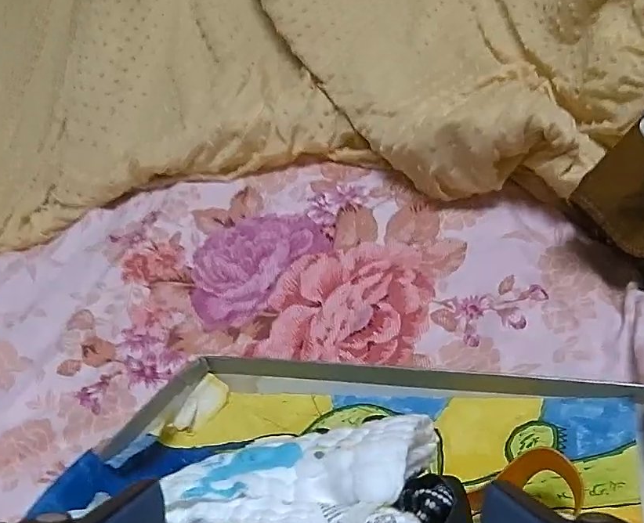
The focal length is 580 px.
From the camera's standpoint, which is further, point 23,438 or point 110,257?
point 110,257

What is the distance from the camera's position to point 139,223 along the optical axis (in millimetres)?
605

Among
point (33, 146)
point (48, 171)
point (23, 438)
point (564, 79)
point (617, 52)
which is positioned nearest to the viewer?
point (23, 438)

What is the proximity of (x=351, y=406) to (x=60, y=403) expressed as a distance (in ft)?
0.760

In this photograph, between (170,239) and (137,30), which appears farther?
(137,30)

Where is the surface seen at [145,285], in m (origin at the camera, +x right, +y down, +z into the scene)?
(-0.168, 0.020, 0.536)

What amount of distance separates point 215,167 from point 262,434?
0.322 m

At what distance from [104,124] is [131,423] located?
428 millimetres

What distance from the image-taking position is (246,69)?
0.682 m

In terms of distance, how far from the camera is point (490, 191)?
1.854 ft

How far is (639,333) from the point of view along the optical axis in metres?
0.403

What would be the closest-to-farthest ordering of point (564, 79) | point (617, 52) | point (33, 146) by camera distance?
point (617, 52)
point (564, 79)
point (33, 146)

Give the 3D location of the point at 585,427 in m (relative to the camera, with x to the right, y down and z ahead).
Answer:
(0.176, 0.105, 0.347)

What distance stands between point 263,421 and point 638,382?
0.934 feet

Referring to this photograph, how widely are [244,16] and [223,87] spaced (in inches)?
5.67

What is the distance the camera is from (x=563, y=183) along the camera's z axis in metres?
0.500

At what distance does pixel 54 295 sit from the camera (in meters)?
0.537

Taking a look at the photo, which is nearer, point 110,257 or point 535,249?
point 535,249

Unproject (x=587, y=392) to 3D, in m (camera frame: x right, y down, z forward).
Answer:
(0.182, 0.085, 0.361)

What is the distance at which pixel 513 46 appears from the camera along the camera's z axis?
0.677m

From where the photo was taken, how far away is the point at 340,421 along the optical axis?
0.410 meters

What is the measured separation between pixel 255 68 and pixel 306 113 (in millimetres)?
114

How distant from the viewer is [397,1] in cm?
72.6
